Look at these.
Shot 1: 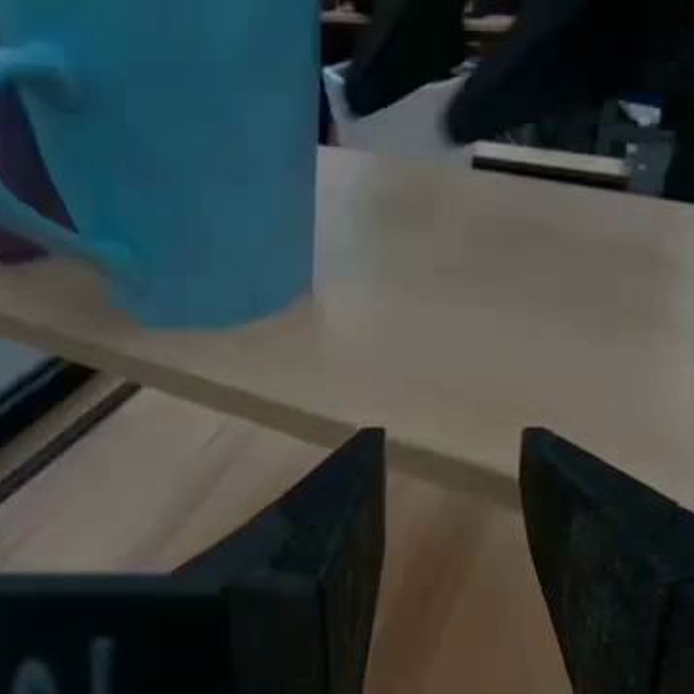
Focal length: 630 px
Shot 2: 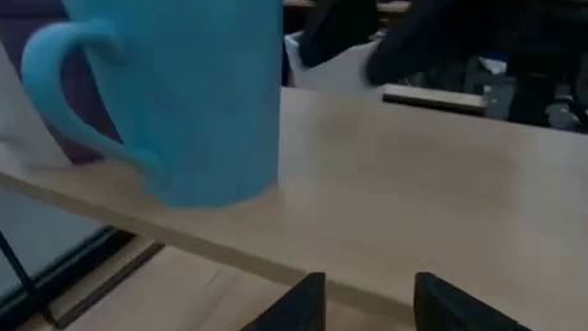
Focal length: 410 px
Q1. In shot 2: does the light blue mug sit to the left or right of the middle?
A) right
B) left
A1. B

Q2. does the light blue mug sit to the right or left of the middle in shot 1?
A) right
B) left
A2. B

